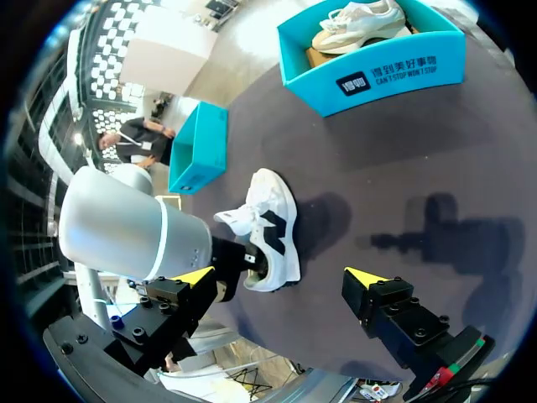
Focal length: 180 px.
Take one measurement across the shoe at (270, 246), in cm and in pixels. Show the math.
True size: about 22.4 cm
Edge pixels: (247, 194), (287, 282)
Apparent size = sqrt((287 - 247)^2 + (282 - 194)^2) = 97 px
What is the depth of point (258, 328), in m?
0.48
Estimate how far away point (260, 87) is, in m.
0.53
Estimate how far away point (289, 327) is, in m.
0.40
